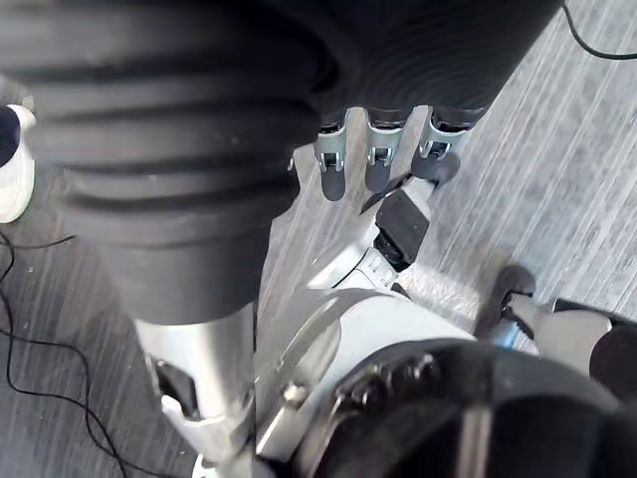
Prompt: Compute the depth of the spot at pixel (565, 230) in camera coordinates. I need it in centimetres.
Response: I'd estimate 58.8 cm.

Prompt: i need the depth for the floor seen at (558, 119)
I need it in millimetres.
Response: 560 mm or so.

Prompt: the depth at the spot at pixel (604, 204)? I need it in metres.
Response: Around 0.573 m.

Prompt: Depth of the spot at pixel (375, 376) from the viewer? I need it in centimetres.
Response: I'd say 8.9 cm.

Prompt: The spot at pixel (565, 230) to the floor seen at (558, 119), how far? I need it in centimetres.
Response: Roughly 21.1 cm.

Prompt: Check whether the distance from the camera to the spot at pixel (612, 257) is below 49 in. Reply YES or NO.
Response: YES.

